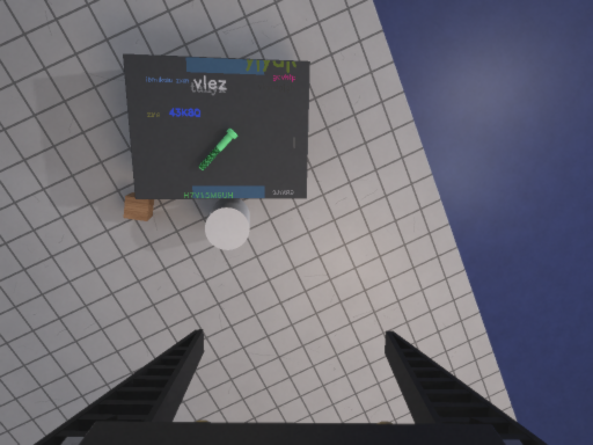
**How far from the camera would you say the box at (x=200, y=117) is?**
roughly 12.4 inches

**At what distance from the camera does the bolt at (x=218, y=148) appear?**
roughly 12.4 inches

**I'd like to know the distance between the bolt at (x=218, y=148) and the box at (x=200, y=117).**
roughly 1.2 inches

